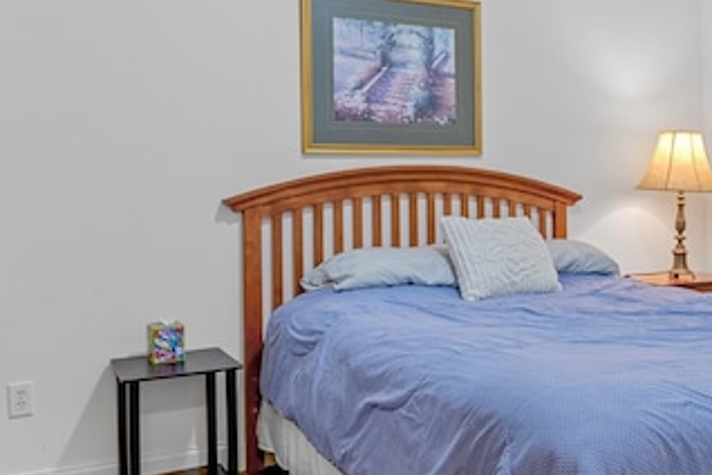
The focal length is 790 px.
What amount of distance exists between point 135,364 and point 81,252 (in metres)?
0.45

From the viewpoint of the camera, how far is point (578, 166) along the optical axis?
3.93m

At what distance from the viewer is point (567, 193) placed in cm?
381

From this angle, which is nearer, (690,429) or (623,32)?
(690,429)

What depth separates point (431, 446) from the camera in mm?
1766

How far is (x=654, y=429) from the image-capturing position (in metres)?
1.37

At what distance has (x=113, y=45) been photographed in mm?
2970

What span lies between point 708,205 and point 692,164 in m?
0.56

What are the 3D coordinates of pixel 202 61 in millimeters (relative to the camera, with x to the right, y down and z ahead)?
(-590, -689, 3107)

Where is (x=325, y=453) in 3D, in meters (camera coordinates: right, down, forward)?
(-0.08, 0.62, 2.35)

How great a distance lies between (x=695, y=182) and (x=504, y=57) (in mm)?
1148

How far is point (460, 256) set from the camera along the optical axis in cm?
300

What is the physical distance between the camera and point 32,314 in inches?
115

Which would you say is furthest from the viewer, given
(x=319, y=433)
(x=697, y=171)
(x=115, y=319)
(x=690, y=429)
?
(x=697, y=171)

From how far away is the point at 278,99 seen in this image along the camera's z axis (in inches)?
128

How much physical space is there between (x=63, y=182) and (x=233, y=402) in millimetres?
992

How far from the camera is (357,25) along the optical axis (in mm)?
3364

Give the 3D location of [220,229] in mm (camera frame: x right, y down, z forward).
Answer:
(-520, -36, 3155)

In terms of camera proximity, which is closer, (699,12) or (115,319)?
(115,319)

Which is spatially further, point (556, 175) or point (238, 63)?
point (556, 175)

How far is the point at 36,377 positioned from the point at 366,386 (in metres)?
1.38

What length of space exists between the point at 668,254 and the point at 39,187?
3132mm

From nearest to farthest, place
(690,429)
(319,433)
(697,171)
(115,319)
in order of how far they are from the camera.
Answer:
(690,429) → (319,433) → (115,319) → (697,171)
